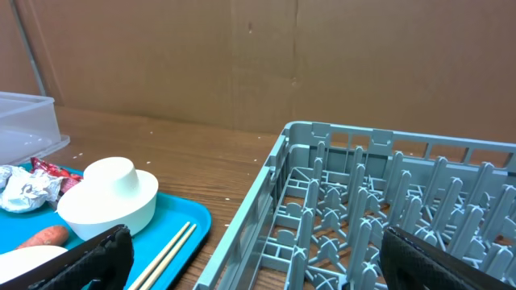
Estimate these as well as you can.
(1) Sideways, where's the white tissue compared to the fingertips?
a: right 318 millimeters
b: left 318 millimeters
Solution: b
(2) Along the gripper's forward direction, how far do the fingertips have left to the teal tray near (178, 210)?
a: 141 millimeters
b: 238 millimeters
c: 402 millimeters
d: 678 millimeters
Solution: b
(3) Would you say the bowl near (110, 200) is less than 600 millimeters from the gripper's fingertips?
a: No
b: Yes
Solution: b
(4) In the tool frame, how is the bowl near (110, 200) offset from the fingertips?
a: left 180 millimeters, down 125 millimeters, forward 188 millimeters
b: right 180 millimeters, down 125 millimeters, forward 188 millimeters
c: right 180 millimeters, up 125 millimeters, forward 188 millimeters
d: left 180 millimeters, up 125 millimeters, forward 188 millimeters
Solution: a
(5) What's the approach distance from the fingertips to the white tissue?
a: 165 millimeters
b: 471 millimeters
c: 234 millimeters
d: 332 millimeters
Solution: c
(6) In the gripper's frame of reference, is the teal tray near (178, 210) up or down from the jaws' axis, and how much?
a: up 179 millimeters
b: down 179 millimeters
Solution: b
